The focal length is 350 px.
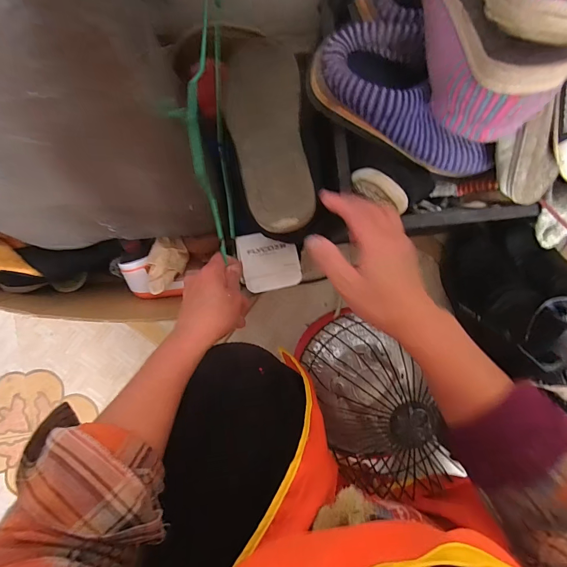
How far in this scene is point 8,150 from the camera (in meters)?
0.304

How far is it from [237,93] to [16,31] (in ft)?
0.771

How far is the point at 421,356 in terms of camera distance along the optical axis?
0.276 metres

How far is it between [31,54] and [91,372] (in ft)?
1.673

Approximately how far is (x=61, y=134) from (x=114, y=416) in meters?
0.243

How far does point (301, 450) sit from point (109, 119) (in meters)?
0.345

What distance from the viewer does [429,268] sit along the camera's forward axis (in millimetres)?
639

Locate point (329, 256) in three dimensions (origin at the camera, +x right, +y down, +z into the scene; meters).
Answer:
(0.039, -0.023, 0.300)

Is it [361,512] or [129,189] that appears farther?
[129,189]

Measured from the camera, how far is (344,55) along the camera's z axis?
0.356 meters

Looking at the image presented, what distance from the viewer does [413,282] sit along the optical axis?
283 millimetres

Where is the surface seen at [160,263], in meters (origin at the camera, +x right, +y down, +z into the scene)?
(-0.172, -0.028, 0.487)

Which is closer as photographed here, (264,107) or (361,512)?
(361,512)

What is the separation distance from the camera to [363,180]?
391 millimetres

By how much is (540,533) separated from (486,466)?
4.8 cm

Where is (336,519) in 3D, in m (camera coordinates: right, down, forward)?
(0.046, 0.205, 0.303)

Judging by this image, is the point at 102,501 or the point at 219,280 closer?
the point at 102,501

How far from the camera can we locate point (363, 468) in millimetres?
504

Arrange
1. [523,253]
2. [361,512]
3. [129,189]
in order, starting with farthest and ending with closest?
1. [523,253]
2. [129,189]
3. [361,512]

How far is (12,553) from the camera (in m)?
0.218

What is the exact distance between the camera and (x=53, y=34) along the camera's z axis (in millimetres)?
239

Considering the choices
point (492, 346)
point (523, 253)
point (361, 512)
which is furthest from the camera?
point (523, 253)

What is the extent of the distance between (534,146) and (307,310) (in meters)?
0.395
